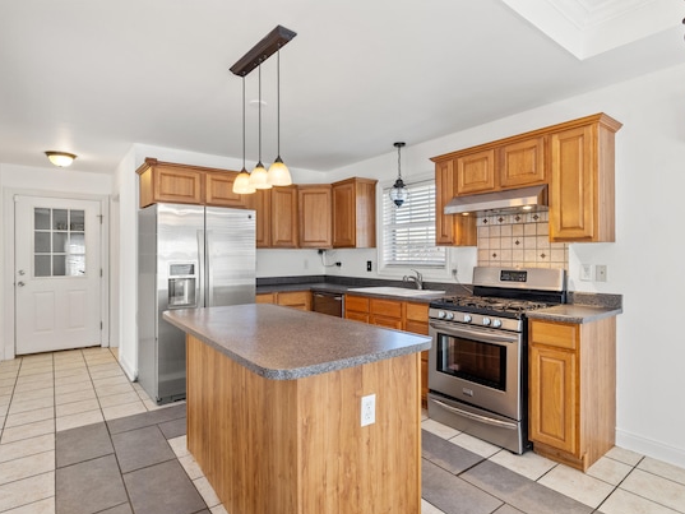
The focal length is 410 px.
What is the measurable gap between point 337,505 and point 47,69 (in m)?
2.97

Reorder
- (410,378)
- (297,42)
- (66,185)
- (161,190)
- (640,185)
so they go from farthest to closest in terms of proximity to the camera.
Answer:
(66,185) > (161,190) > (640,185) > (297,42) > (410,378)

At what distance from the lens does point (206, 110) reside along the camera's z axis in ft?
10.7

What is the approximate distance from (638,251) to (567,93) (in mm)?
1240

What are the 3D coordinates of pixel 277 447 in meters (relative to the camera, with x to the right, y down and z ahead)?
(-0.25, 0.74, 1.60)

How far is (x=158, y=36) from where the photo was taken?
2179 millimetres

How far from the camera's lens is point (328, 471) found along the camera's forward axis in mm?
1564

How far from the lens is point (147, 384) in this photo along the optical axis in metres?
3.87

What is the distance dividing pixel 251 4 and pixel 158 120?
1.96m

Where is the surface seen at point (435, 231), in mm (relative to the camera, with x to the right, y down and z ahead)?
(881, -242, 3826)

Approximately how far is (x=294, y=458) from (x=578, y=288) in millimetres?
2469

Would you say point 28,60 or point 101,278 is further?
point 101,278

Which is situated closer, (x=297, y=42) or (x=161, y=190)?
(x=297, y=42)

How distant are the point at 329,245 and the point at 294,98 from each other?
2314mm

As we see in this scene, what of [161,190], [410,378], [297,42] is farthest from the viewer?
[161,190]

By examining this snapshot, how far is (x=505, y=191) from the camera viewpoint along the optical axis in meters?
3.07

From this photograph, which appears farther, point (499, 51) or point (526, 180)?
point (526, 180)

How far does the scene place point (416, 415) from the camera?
186cm

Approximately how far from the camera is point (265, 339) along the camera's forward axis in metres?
1.87

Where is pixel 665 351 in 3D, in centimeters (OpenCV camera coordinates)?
(206, 60, 257)

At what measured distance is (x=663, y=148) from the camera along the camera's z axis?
256 centimetres

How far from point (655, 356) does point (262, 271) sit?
404 cm

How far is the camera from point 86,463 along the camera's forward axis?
2611mm
